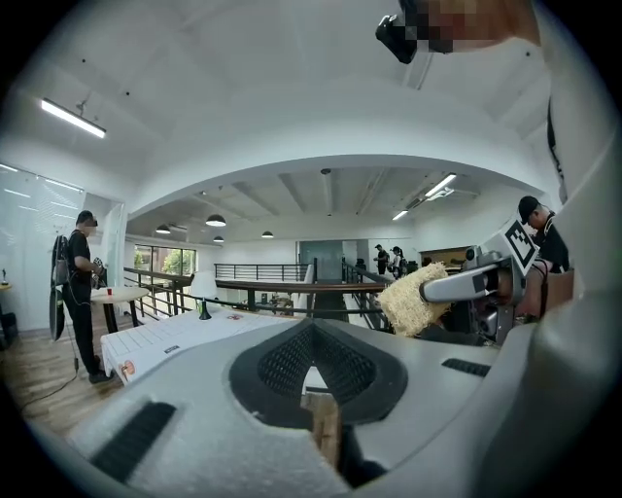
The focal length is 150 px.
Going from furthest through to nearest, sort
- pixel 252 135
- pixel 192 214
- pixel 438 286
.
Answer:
pixel 192 214, pixel 252 135, pixel 438 286

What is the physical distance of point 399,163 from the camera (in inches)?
51.48

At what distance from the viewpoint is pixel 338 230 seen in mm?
6633

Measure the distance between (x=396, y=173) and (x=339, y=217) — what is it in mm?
3423

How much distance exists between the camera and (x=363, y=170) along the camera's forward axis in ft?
11.954

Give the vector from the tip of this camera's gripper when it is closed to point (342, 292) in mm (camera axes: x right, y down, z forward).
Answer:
(252, 326, 1069)

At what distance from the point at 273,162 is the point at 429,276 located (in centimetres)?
157.6

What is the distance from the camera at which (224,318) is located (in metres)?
0.987

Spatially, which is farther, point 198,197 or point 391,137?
point 198,197

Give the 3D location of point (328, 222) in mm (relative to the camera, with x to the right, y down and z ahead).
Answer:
(773, -1141, 6724)

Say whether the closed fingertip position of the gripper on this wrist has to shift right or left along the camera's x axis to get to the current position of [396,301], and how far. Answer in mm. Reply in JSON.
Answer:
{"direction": "right", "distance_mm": 95}

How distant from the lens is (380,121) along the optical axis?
1.201 meters

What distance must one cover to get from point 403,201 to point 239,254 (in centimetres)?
809.0

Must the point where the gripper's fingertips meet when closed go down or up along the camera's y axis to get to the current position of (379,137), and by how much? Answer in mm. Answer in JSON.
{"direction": "up", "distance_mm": 1150}

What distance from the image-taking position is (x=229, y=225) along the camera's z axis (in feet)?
23.599

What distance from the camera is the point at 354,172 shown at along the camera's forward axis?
12.410ft

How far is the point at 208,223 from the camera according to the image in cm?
332.3

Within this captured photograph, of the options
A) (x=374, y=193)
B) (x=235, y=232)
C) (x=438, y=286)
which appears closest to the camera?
(x=438, y=286)

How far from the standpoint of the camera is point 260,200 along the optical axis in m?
5.757

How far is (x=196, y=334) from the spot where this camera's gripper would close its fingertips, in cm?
103.7

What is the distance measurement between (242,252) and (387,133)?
7.554 metres

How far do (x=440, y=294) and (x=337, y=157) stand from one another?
1478 millimetres

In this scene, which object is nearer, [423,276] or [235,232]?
[423,276]

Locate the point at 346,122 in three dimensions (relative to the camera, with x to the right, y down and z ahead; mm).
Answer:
(370, -1316, 1255)

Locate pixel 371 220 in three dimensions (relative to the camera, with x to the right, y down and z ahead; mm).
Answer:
(2817, -1239, 6518)

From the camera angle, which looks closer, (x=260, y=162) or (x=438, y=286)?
(x=438, y=286)

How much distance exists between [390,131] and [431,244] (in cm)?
627.8
